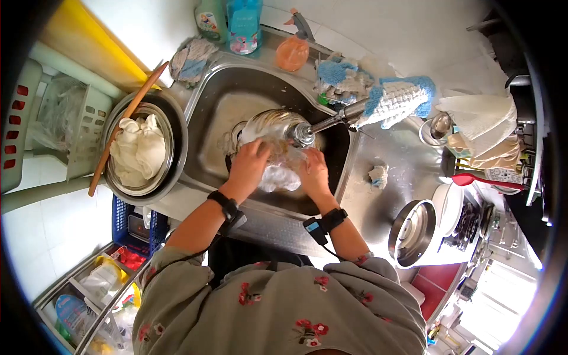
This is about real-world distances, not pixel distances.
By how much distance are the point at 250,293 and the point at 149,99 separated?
48.6 cm

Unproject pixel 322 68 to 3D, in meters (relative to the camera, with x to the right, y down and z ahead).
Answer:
(0.082, -0.204, 0.285)

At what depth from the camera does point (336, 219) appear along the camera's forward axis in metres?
0.38

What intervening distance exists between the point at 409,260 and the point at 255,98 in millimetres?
840

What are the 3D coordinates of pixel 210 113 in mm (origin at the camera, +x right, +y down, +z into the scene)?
(-240, -234, 586)

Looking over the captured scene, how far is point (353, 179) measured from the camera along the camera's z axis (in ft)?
1.72

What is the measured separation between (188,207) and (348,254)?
0.43 m

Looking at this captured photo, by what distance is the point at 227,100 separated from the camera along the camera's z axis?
0.59 meters

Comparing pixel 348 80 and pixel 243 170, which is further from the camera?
pixel 243 170

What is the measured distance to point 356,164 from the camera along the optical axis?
0.52 m

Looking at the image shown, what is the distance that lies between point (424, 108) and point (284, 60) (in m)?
0.37

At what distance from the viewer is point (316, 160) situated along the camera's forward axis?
1.375 ft

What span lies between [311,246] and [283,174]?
23.0 cm

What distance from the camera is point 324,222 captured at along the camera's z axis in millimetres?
395

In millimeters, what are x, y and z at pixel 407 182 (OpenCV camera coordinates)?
(496, 14, 570)

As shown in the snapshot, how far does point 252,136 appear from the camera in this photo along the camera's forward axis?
1.619 ft

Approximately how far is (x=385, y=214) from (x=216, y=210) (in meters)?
0.55

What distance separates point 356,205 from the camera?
1.751 feet

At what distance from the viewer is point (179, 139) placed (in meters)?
0.36
